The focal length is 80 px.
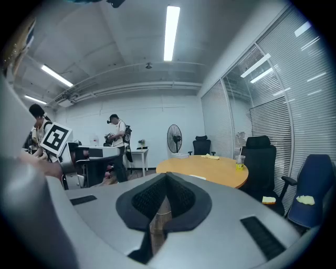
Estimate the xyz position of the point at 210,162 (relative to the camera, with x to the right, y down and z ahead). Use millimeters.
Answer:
(525, 362, 859)

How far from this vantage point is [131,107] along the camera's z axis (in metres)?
2.56

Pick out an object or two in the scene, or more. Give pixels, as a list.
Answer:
- notebook (201, 178)

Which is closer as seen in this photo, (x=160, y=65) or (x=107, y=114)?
(x=160, y=65)

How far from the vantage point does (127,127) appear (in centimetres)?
172.2

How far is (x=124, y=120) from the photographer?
250.5cm

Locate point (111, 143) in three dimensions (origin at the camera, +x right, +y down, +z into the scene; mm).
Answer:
(-1265, 248, 1579)

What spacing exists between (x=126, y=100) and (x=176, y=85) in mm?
1851

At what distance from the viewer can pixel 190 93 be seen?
8.987ft

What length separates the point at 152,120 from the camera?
2.57m

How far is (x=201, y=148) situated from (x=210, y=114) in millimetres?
976

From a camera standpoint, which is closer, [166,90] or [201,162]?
[201,162]

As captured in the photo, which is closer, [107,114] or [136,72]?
[136,72]

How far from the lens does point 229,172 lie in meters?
0.54

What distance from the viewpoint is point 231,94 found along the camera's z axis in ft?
4.09

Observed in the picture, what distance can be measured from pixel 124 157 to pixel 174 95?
281.5cm

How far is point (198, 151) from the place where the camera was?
2.07m

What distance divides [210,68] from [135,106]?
261.0 cm
